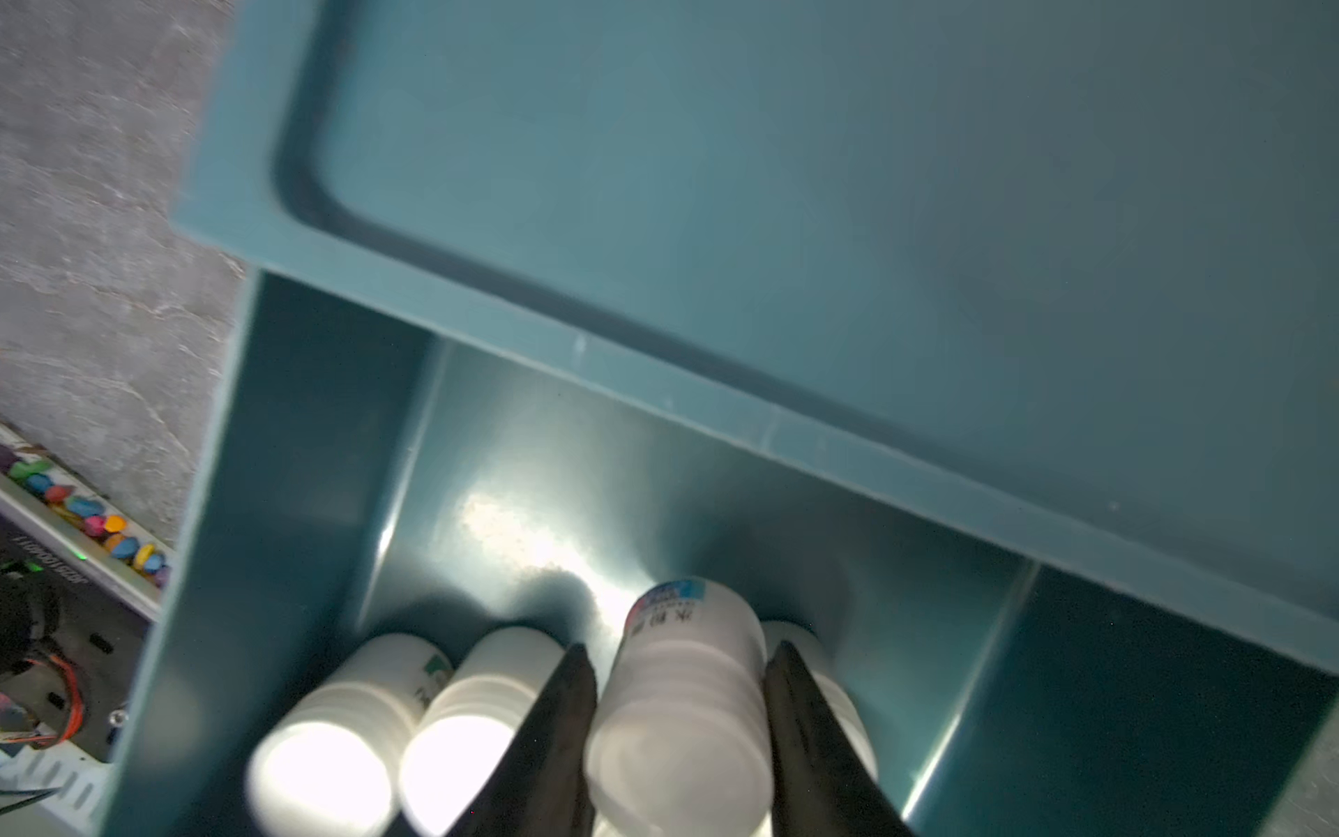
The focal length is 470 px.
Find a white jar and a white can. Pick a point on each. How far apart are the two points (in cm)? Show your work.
White jar: at (676, 745), depth ~ 7.2 cm
White can: at (476, 713), depth ~ 10.6 cm
Offset across the image ~ 4.8 cm
Depth offset = 10.6 - 7.2 = 3.4 cm
Distance = sqrt(offset across the image**2 + depth offset**2) = sqrt(4.8**2 + 3.4**2) = 5.9 cm
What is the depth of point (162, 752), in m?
0.09
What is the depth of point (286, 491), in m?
0.09
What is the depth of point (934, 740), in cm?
14.0
